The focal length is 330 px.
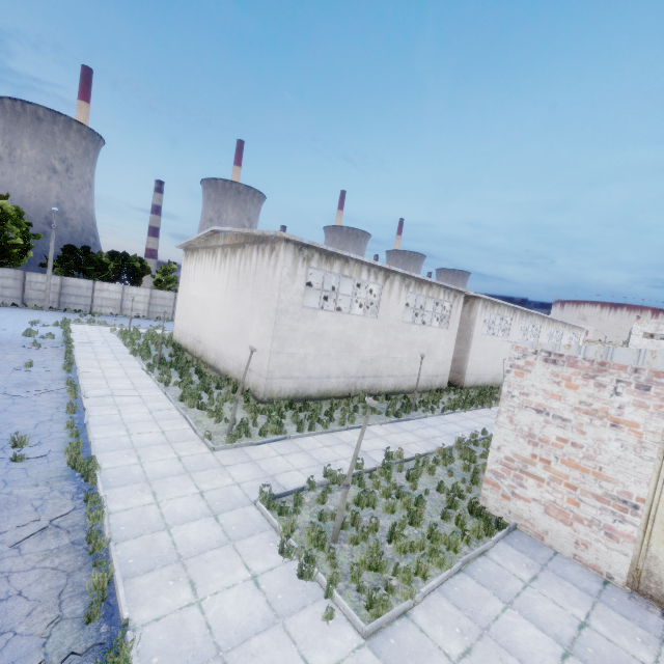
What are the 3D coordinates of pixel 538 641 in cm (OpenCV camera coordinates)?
(364, 544, 583)

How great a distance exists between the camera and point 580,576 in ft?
25.1

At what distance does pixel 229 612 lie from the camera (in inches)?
214

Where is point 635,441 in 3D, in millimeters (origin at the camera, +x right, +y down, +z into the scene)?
(6852, 2471, 7496)

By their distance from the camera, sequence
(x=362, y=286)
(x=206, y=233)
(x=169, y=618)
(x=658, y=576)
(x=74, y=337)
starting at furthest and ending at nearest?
(x=362, y=286) > (x=74, y=337) > (x=206, y=233) > (x=658, y=576) > (x=169, y=618)

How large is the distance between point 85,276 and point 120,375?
31396mm

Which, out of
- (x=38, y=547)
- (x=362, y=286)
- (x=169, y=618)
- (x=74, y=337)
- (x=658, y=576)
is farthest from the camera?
(x=362, y=286)

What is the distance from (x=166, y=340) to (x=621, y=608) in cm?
2828

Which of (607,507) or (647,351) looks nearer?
(647,351)

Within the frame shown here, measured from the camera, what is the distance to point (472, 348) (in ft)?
92.5

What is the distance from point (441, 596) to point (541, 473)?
440 centimetres

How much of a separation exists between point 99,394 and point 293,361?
834 centimetres

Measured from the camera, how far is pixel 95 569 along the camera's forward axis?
5484 millimetres

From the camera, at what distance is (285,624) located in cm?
541

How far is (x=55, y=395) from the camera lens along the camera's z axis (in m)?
13.1

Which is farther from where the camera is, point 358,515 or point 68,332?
point 68,332

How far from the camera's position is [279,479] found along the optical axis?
9609mm

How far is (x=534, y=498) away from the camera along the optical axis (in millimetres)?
8914

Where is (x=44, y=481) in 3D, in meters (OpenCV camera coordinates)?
(-6.86, 3.57, 7.91)

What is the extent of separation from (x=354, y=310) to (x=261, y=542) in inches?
1140

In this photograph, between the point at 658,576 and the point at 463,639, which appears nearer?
the point at 463,639

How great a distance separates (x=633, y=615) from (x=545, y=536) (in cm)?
204

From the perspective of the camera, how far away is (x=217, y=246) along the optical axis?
72.2 feet
